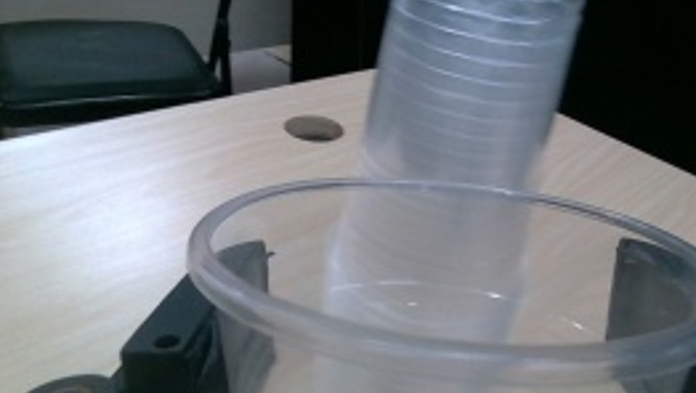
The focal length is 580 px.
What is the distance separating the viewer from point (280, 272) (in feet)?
0.355

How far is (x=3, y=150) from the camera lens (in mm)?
402

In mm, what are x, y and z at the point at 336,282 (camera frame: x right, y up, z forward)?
(-3, -19, 128)

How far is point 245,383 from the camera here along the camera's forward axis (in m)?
0.070

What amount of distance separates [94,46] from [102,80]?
0.162 meters

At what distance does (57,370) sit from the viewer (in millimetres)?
254

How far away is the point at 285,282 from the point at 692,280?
6.9 centimetres

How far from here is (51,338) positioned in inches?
10.58

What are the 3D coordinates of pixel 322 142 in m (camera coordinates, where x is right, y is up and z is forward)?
(-0.019, 0.042, 0.466)

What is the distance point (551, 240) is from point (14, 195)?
342 mm

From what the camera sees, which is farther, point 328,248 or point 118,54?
point 118,54

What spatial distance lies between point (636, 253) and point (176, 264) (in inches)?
10.62

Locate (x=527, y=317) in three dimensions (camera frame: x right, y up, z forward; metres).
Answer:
(0.039, -0.026, 0.121)

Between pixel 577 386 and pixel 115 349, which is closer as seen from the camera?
pixel 577 386

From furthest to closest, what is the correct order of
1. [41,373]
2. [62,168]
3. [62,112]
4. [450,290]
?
[62,112] → [62,168] → [41,373] → [450,290]

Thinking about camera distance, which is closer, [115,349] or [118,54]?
[115,349]

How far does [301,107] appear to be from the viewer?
517mm

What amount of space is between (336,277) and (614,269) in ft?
0.190

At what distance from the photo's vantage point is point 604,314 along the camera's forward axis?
10.2 cm

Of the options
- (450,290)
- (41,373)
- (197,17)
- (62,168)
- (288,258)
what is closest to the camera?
(288,258)

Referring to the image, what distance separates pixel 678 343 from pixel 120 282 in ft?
0.960

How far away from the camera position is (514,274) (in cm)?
12.6

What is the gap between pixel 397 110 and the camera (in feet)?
0.521
